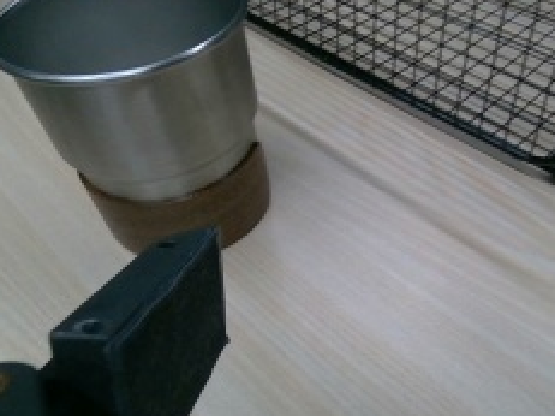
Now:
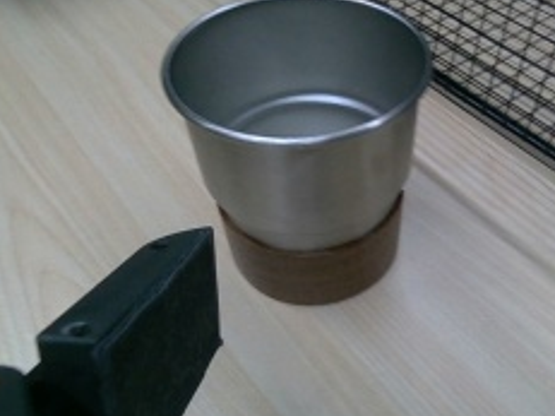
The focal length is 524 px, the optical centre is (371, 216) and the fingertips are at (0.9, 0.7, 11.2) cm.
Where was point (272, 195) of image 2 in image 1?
[115, 141]
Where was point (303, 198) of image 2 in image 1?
[139, 139]
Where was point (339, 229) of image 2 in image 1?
[187, 172]
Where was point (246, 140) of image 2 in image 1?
[75, 82]
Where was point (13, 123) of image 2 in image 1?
out of view
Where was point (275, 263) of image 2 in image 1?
[134, 217]
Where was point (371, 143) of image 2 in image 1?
[198, 72]
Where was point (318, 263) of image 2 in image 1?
[176, 212]
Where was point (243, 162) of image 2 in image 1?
[82, 110]
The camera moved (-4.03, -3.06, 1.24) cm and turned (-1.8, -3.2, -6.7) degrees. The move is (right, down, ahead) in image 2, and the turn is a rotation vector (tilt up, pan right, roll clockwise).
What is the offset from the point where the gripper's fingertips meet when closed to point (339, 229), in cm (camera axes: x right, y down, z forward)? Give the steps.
Same point in image 1: (187, 172)
Lens distortion: small
Corrected for the turn = (187, 172) rotated by (1.8, 3.2, 6.7) degrees = (226, 137)
Shift in x = 226 − 339 = -113 px
Pixels from centre = 226 − 371 = -145 px
Depth = (focal length × move right − pixels from centre × move ahead) / shift = (524 × (-4.03) − (-145) × 1.24) / (-113) = (-2111.72 − (-179.8)) / (-113) = -1931.92 / (-113) = 17.1 cm
Right of the camera = (x − centre x) × depth / focal length = (339 − 371) × 17.1 / 524 = -1.0 cm
Down from the camera = (y − centre y) × depth / focal length = (229 − 216) × 17.1 / 524 = 0.4 cm
Offset = (right, down, depth) − fingertips = (-1.0, 0.4, 17.1) − (0.9, 0.7, 11.2) = (-1.9, -0.3, 5.9) cm
Between the fingers? no
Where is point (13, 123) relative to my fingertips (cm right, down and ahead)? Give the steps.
Same point in image 1: out of view, so can't triangulate
Depth ≈ 25.5 cm
Right of the camera ≈ -17.6 cm
Down from the camera ≈ -4.5 cm
Offset = (right, down, depth) − fingertips = (-17.6, -4.5, 25.5) − (0.9, 0.7, 11.2) = (-18.5, -5.2, 14.3) cm
Between the fingers? no
